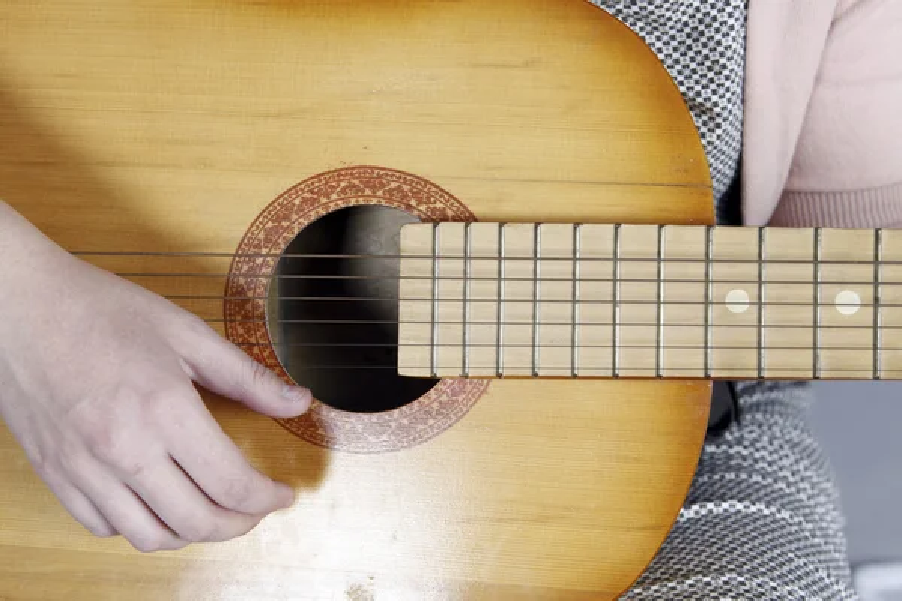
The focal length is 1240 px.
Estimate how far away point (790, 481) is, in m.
0.582
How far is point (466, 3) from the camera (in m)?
0.493
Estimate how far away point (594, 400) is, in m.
0.491
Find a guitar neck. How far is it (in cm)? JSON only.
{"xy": [651, 304], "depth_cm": 48.3}
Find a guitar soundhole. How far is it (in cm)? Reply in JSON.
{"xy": [343, 310], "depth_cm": 57.0}
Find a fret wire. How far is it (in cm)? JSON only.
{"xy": [617, 299], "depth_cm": 48.3}
